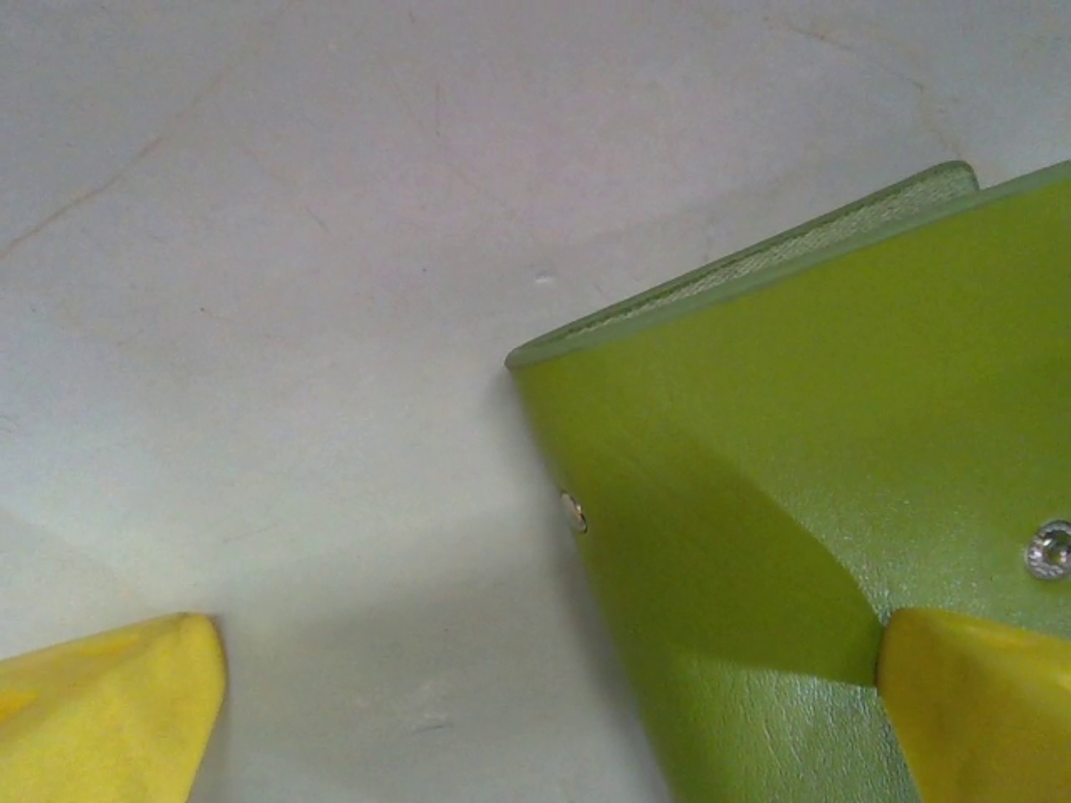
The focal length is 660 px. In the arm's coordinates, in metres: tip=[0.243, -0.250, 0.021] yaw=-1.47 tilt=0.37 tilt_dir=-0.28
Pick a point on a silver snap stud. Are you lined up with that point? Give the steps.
Silver snap stud: at (1046, 547)
Where the gripper would land: (541, 626)
Gap right in the picture: about 0.069 m
Gap up in the picture: about 0.013 m
Picture right, in the arm's axes = (cos(yaw), sin(yaw)) = (cos(-1.47), sin(-1.47)) = (0.101, -0.995)
Picture up, in the arm's axes = (-sin(yaw), cos(yaw)) = (0.995, 0.101)
Move = gap right * picture right + gap up * picture up = 0.069 * (0.101, -0.995) + 0.013 * (0.995, 0.101) = (0.020, -0.067) m
Goal = tip + move = (0.243, -0.250) + (0.020, -0.067) = (0.263, -0.317) m
Length of the move = sqrt(0.020^2 + (-0.067)^2) = 0.070 m
Lined up (within 0.02 m)? 0.070 >= 0.02, so no
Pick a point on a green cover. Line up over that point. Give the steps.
Green cover: at (809, 439)
Where the gripper would land: (541, 626)
Gap right in the picture: about 0.032 m
Gap up in the picture: about 0.031 m
Picture right, in the arm's axes = (cos(yaw), sin(yaw)) = (cos(-1.47), sin(-1.47)) = (0.101, -0.995)
Picture up, in the arm's axes = (-sin(yaw), cos(yaw)) = (0.995, 0.101)
Move = gap right * picture right + gap up * picture up = 0.032 * (0.101, -0.995) + 0.031 * (0.995, 0.101) = (0.034, -0.029) m
Goal = tip + move = (0.243, -0.250) + (0.034, -0.029) = (0.277, -0.279) m
Length of the move = sqrt(0.034^2 + (-0.029)^2) = 0.045 m
Lined up before the move (within 0.02 m)? 0.045 >= 0.02, so no
